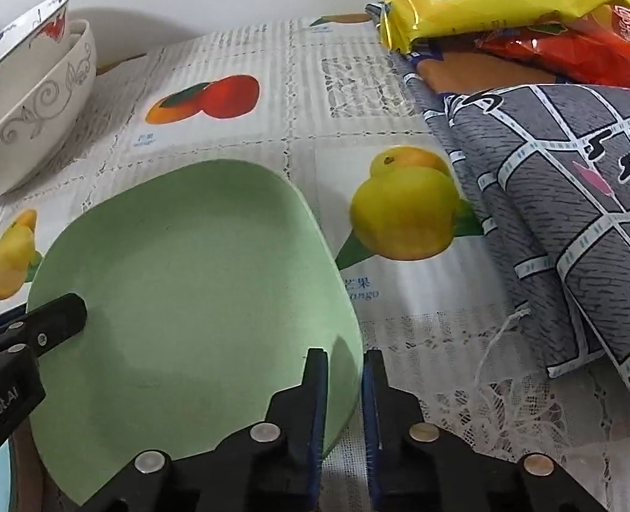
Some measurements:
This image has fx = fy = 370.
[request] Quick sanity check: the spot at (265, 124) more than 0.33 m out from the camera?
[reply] No
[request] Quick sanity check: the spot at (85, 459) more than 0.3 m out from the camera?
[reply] No
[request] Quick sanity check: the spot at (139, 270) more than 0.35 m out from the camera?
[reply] No
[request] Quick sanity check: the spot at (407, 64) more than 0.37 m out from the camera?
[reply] No
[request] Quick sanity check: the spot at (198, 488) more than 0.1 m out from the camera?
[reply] No
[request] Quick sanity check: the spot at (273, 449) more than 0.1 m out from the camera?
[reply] No
